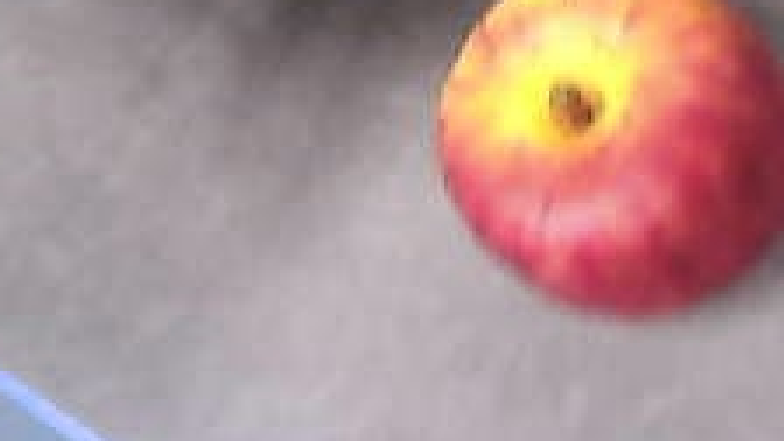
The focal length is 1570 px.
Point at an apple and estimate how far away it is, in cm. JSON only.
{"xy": [617, 124], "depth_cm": 29.9}
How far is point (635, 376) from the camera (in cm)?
34.5
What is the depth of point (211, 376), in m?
0.39
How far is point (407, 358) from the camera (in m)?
0.37
